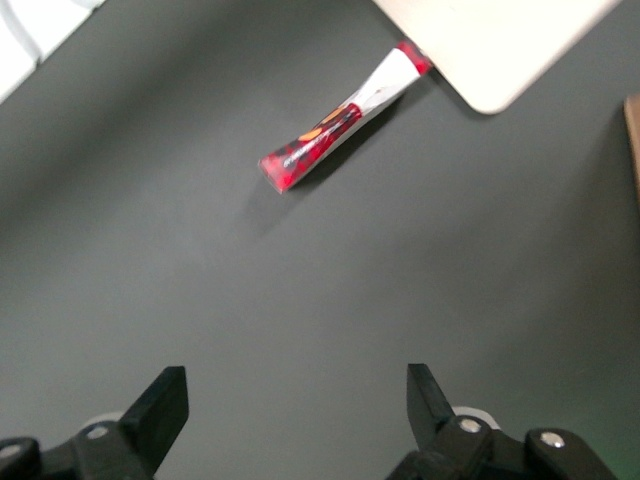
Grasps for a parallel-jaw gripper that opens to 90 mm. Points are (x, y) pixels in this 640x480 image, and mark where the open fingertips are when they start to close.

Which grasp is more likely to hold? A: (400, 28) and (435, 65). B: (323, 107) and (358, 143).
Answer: B

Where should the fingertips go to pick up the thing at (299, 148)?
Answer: [[330, 103], [359, 140]]

